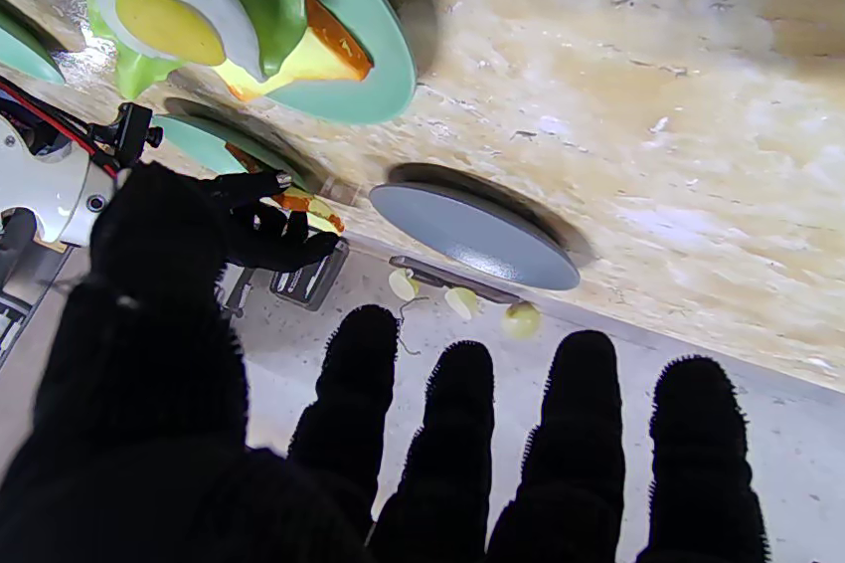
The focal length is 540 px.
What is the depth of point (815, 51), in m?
0.15
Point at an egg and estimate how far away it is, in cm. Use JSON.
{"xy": [172, 12], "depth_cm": 20.8}
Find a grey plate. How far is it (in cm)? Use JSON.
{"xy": [464, 226], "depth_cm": 45.2}
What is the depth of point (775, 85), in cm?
17.4
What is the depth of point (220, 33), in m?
0.21
